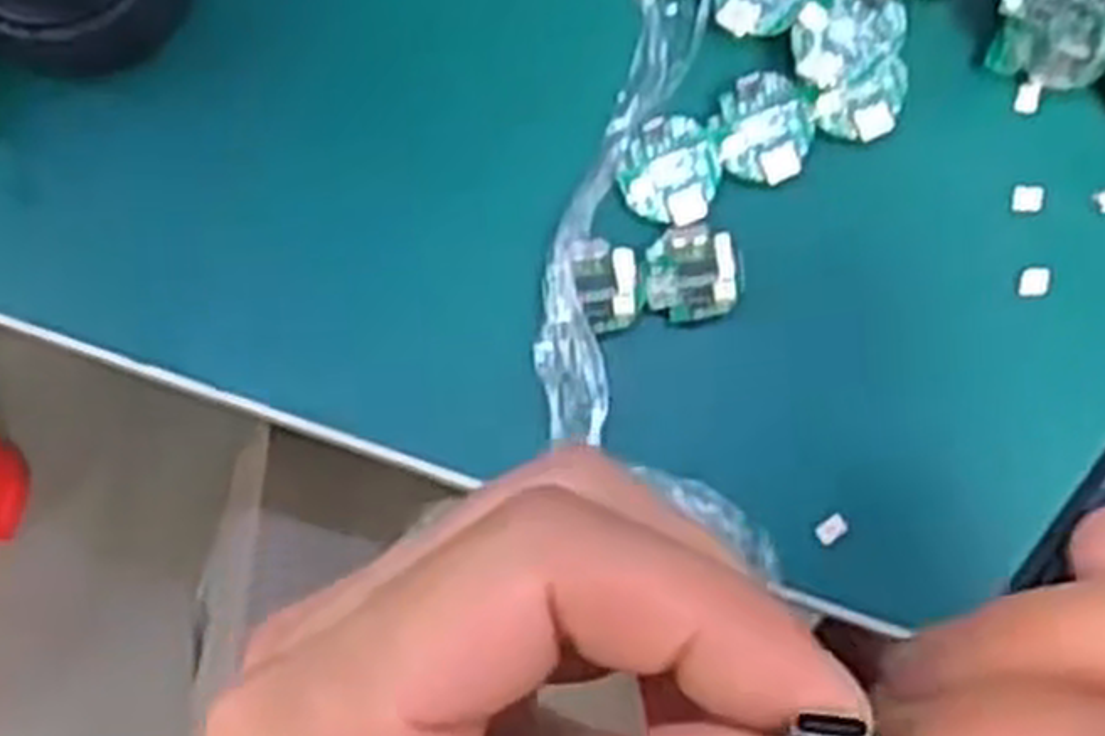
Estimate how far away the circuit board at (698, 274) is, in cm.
32.5
